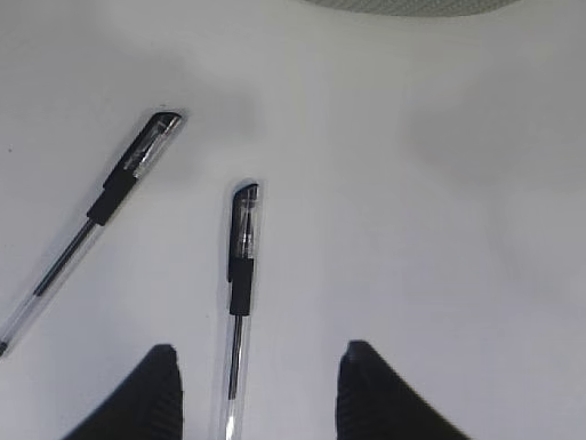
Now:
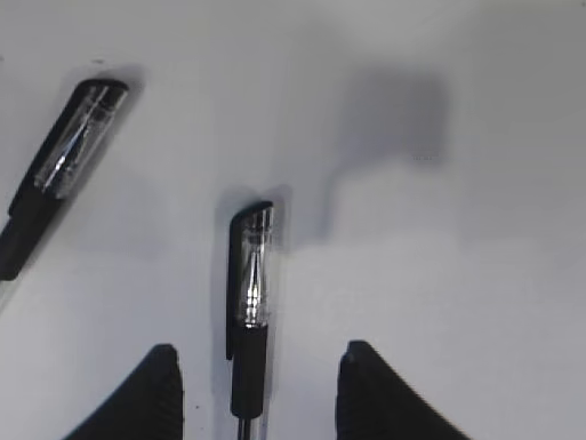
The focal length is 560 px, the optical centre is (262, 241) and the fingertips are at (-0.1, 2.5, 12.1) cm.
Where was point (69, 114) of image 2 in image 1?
[146, 131]
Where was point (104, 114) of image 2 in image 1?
[168, 132]
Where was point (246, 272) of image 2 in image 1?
[241, 226]
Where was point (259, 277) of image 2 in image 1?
[250, 229]
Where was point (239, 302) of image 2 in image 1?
[237, 243]
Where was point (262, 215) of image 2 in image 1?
[252, 191]
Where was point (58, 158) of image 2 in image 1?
[141, 155]
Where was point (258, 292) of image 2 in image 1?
[249, 236]
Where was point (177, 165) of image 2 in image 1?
[205, 161]
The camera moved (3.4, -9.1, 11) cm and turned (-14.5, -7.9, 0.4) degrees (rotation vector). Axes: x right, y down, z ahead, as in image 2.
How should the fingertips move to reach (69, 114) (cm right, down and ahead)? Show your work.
Same point in image 1: (146, 131)
Lens distortion: small
Without the rotation = (146, 131) rotated by (14.5, 7.9, -0.4) degrees = (217, -23)
Shift in x = 217 − 69 = 148 px
Pixels from centre = 217 − 262 = -45 px
Depth = (focal length × move right − pixels from centre × move ahead) ÷ shift = (560 × 3.4 − (-45) × 11) ÷ 148 = (1904 − (-495)) ÷ 148 = 2399 ÷ 148 = 16.2 cm
Right of the camera = (x − centre x) × depth ÷ focal length = (69 − 262) × 16.2 ÷ 560 = -5.6 cm
Down from the camera = (y − centre y) × depth ÷ focal length = (114 − 241) × 16.2 ÷ 560 = -3.7 cm
From the fingertips = (right, down, depth) − fingertips = (-5.6, -3.7, 16.2) − (-0.1, 2.5, 12.1) = (-5.5, -6.2, 4.1) cm
Would closing now pinch that exact spot? no
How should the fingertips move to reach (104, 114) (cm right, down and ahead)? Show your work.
Same point in image 1: (168, 132)
Lens distortion: small
Without the rotation = (168, 132) rotated by (14.5, 7.9, -0.4) degrees = (240, -23)
Shift in y = -23 − 114 = -137 px
Pixels from centre = -23 − 241 = -264 px
Depth = (focal length × move down − pixels from centre × move ahead) ÷ shift = (560 × (-9.1) − (-264) × 11) ÷ (-137) = (-5096 − (-2904)) ÷ (-137) = -2192 ÷ (-137) = 16.0 cm
Right of the camera = (x − centre x) × depth ÷ focal length = (104 − 262) × 16.0 ÷ 560 = -4.5 cm
Down from the camera = (y − centre y) × depth ÷ focal length = (114 − 241) × 16.0 ÷ 560 = -3.6 cm
From the fingertips = (right, down, depth) − fingertips = (-4.5, -3.6, 16.0) − (-0.1, 2.5, 12.1) = (-4.4, -6.1, 3.9) cm
Would closing now pinch that exact spot? no
